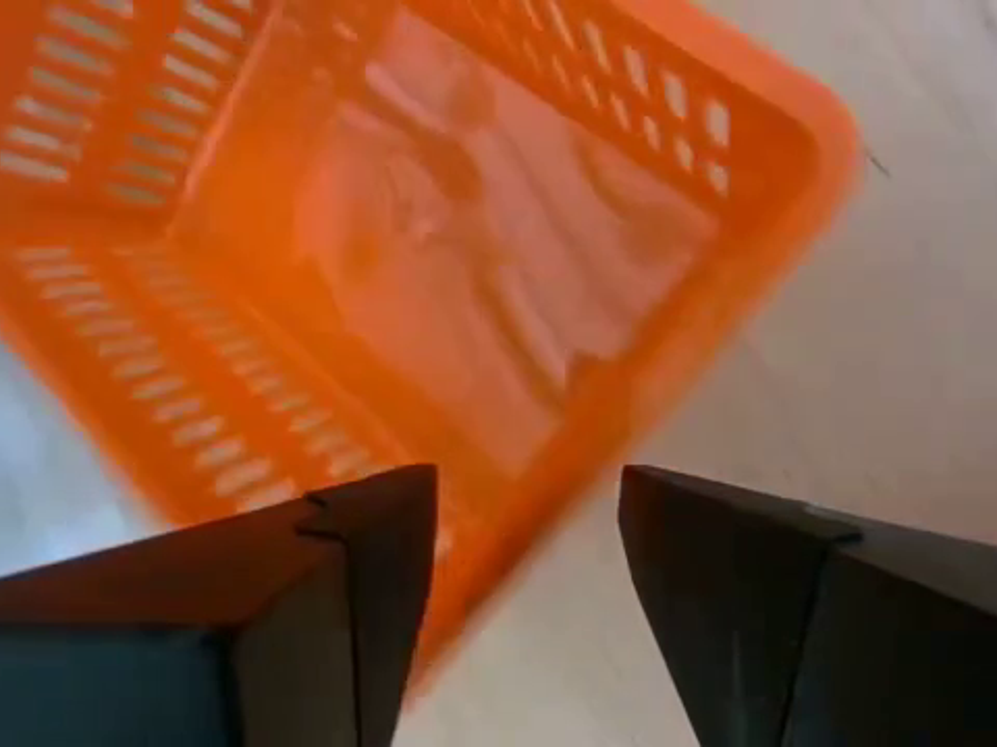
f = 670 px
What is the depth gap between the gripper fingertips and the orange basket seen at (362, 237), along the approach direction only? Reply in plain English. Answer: 6.5 centimeters in the pointing direction.
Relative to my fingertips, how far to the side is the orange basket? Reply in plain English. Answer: Something like 3.6 centimeters to the left.
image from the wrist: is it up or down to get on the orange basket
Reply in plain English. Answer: Needs to go up.
